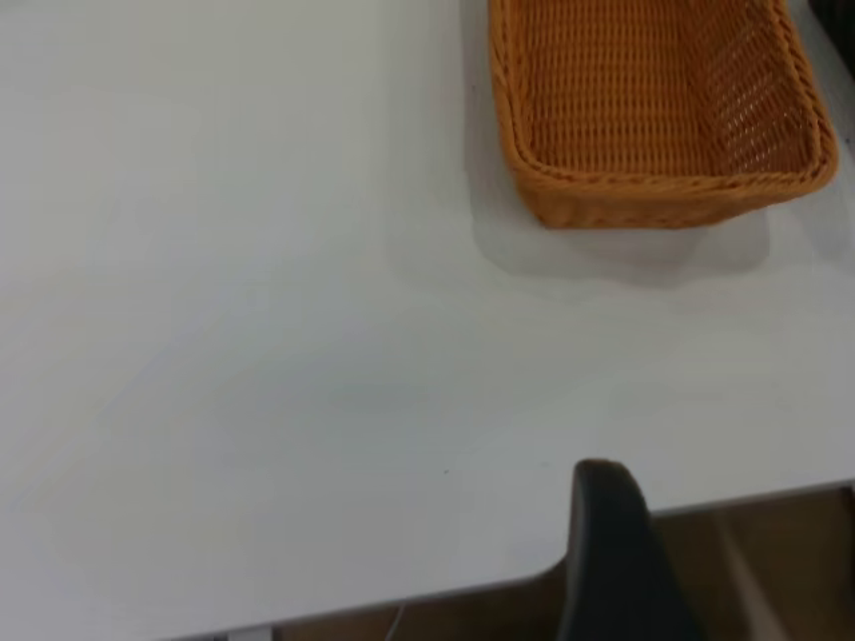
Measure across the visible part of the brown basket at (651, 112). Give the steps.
True size ≈ 19.5 cm
Edge pixels: (498, 114), (824, 114)
Size in the image = 824 − 498 = 326 px
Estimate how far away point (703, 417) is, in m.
0.502
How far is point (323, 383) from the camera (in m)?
0.495
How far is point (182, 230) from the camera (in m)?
0.536
